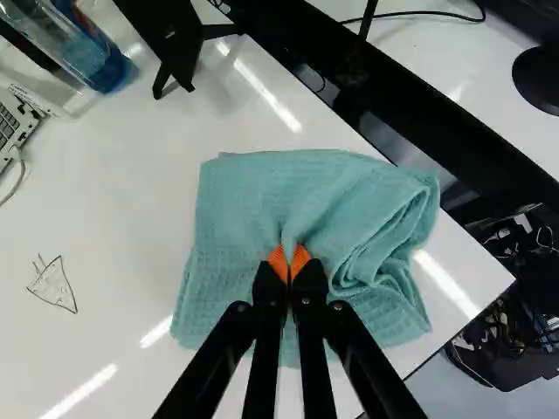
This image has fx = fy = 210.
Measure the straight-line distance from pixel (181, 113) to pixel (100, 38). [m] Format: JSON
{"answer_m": 0.147}

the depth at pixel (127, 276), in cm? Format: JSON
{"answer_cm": 23.8}

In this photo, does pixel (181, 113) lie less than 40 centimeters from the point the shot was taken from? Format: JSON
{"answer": true}

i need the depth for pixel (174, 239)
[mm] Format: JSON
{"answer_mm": 239}

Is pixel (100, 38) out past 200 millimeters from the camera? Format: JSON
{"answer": true}

